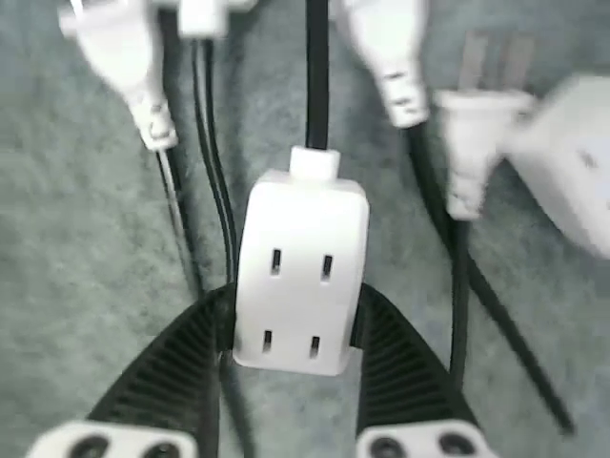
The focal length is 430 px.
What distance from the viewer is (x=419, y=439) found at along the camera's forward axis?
0.251 feet

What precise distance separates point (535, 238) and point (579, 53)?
0.201 ft

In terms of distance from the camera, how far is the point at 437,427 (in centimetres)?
7.8

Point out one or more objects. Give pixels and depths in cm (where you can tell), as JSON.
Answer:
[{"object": "white two-prong plug", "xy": [477, 123], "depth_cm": 13.0}, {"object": "black cord", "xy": [315, 77]}, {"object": "white outlet block", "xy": [299, 286], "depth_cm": 11.3}]

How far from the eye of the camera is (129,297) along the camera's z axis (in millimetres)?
170

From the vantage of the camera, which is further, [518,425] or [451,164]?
[518,425]

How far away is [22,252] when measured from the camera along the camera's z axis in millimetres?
163

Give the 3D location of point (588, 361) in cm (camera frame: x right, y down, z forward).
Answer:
(11.3, 5.3, 16.9)

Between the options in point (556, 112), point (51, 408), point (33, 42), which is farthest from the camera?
point (51, 408)

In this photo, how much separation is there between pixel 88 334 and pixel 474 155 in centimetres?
15.7

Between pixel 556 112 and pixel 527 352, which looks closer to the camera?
pixel 556 112

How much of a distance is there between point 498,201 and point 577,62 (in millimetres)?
49

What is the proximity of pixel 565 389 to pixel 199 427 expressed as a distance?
158 mm

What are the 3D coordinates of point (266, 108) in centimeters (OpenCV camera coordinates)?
(-1.1, -3.8, 14.1)

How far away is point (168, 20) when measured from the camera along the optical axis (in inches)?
5.45

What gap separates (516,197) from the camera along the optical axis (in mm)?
149

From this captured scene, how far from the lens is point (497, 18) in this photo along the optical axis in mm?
132

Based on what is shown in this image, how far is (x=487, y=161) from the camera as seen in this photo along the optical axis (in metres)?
0.137
